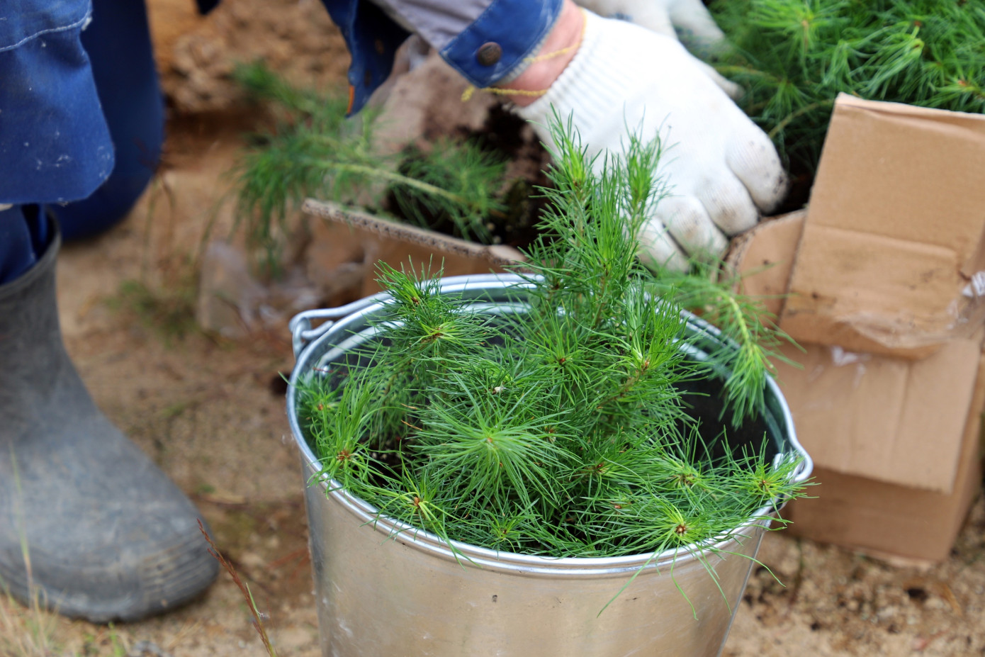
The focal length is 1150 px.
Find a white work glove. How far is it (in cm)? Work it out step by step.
Location: (682, 118)
Opposite edges: (582, 40), (752, 227)
Apparent span = sqrt((752 - 582)**2 + (227 - 40)**2) = 253 px
True span ~ 16.6 cm
Distance = focal length * true span / apparent span = 1150 * 16.6 / 253 = 75.5 cm
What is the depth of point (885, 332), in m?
0.756
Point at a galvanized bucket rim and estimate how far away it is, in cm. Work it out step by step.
Location: (473, 550)
Opposite edges: (288, 388), (740, 538)
Apparent span = sqrt((740 - 288)**2 + (538 - 388)**2) = 476 px
True span ~ 23.0 cm
Distance = focal length * true span / apparent span = 1150 * 23.0 / 476 = 55.6 cm
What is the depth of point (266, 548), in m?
0.872
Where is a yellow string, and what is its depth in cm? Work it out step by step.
Location: (530, 61)
Opposite edges: (462, 101), (587, 24)
Apparent span = sqrt((587 - 462)**2 + (101 - 24)**2) = 147 px
True span ~ 10.1 cm
Distance = focal length * true span / apparent span = 1150 * 10.1 / 147 = 79.0 cm
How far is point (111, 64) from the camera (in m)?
1.003
